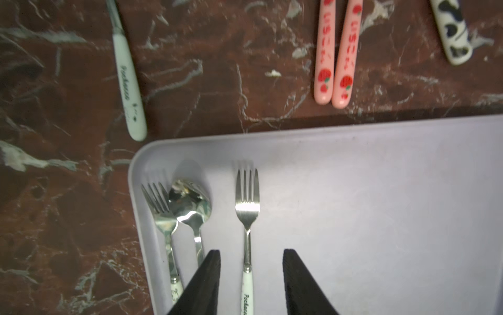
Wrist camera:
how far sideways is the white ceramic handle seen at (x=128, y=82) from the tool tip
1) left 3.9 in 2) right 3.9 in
1
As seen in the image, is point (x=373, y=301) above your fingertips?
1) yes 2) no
2
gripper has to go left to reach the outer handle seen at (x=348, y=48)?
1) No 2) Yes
1
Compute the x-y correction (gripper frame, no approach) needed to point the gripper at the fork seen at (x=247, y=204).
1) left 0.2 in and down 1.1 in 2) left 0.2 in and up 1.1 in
1
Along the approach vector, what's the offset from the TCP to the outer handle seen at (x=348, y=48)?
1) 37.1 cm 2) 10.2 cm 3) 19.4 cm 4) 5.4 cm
2
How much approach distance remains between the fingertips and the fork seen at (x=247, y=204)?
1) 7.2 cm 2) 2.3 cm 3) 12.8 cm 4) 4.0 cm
1
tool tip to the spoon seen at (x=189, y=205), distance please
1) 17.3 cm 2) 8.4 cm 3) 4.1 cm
2
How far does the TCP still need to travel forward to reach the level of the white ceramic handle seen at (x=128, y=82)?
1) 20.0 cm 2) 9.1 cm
2
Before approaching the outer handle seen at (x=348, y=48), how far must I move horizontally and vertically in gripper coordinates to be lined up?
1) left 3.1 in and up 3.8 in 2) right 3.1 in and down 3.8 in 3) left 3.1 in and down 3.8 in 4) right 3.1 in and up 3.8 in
4
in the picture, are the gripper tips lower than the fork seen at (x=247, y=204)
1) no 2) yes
2
